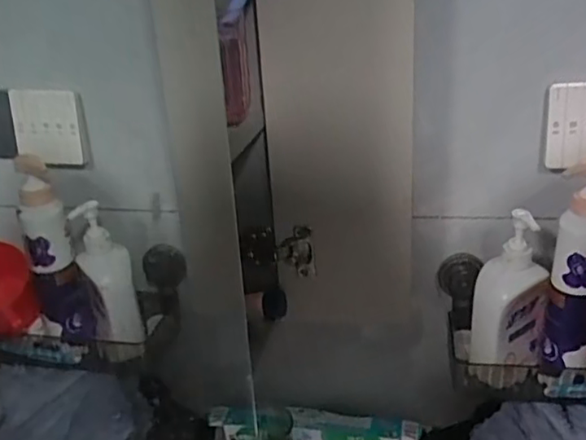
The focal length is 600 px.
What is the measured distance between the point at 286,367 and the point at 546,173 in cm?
37.0

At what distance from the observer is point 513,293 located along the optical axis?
600 mm

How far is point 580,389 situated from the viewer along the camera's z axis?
2.015 feet

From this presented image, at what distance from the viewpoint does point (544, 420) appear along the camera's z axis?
614mm

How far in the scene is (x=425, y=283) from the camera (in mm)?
689

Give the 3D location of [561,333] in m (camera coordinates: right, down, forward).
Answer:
(0.275, 0.116, 0.601)

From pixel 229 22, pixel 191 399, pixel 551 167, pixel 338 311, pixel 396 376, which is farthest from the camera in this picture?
pixel 191 399

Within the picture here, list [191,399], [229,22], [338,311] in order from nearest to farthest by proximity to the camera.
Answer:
[229,22] → [338,311] → [191,399]

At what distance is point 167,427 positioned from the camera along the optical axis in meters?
0.82

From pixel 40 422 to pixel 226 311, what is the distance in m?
0.25

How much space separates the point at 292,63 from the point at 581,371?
43.3 cm

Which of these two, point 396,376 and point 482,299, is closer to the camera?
point 482,299

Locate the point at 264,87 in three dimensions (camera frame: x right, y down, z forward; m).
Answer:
(-0.029, -0.136, 0.614)

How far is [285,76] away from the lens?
592 millimetres

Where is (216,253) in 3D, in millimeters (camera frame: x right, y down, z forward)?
(-94, 41, 732)

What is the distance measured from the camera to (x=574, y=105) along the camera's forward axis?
59.7 cm

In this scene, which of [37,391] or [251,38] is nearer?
[251,38]

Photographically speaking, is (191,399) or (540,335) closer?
(540,335)

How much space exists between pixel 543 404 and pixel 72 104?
62.9 cm

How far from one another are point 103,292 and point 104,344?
63mm

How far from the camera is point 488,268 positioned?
0.62 m

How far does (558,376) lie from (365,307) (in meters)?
0.22

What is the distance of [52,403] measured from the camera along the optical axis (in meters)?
0.71
